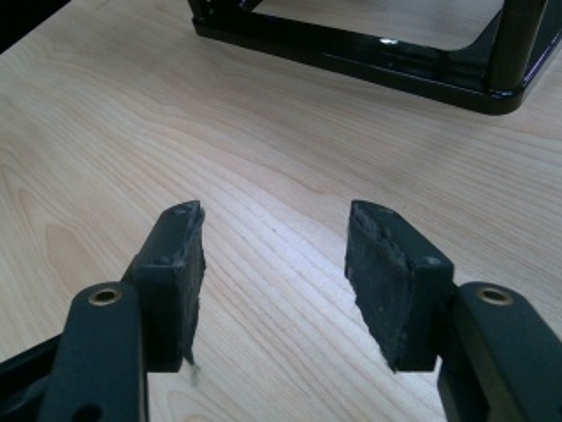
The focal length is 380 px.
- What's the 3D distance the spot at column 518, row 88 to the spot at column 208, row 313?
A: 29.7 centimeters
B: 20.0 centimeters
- B: 20.0 centimeters
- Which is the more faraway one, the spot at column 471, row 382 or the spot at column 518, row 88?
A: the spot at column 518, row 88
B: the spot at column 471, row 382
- A: the spot at column 518, row 88
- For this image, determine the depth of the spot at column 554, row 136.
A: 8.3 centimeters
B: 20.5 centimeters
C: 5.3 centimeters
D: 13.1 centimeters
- B: 20.5 centimeters
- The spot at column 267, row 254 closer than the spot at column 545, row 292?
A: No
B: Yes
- A: No
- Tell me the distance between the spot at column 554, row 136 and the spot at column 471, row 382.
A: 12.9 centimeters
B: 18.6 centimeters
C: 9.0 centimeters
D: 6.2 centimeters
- B: 18.6 centimeters
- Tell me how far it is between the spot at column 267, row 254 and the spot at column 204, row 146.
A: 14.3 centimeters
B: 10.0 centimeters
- B: 10.0 centimeters
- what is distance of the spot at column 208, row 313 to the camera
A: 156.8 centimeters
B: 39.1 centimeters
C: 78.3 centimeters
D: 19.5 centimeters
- D: 19.5 centimeters
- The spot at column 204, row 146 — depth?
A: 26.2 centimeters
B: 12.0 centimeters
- A: 26.2 centimeters
